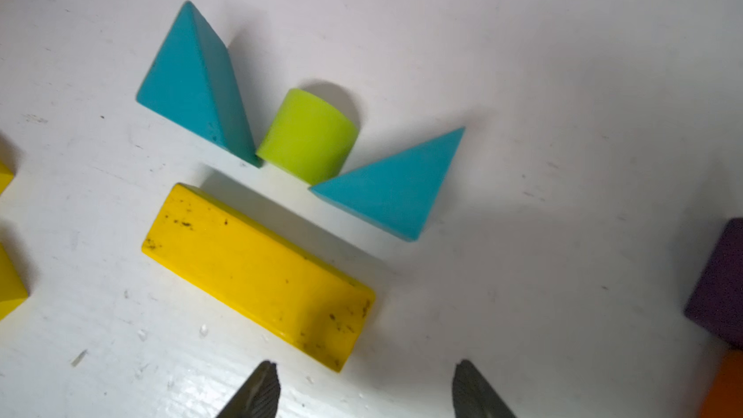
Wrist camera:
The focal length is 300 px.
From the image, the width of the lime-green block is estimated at 32mm.
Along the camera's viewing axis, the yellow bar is 114mm out.
